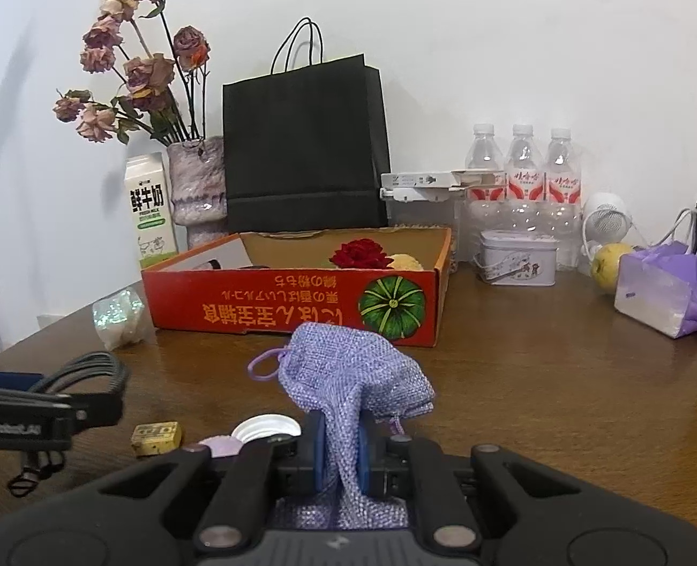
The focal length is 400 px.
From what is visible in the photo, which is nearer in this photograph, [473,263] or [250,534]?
[250,534]

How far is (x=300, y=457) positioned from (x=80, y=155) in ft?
3.56

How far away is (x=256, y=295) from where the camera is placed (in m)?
0.37

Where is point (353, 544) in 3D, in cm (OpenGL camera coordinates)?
(0.1, -3.9, -5.0)

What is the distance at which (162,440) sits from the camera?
21.1 cm

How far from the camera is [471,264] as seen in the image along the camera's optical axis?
0.59 meters

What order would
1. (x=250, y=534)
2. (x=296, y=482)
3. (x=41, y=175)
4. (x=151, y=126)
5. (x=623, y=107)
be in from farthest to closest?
(x=41, y=175)
(x=151, y=126)
(x=623, y=107)
(x=296, y=482)
(x=250, y=534)

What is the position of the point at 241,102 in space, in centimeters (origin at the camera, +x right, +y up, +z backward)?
(-16.7, 29.2, -57.5)

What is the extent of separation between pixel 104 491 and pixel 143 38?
96.1cm

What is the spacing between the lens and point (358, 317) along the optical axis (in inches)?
13.78

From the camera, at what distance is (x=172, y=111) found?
0.58 meters

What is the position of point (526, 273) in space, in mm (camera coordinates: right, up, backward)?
(236, 16, -492)

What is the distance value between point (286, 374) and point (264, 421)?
0.251ft

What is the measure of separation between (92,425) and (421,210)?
48.3 centimetres

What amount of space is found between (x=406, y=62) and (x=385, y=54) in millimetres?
38

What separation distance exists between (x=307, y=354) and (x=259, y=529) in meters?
0.12

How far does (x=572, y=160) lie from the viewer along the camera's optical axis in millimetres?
517

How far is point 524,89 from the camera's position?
1.764 feet

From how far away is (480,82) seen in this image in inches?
21.94

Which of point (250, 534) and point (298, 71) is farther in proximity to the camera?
point (298, 71)

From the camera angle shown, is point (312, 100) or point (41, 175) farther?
point (41, 175)

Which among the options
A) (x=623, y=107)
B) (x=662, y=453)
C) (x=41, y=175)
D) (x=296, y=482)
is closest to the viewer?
(x=296, y=482)

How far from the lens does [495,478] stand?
0.07 metres
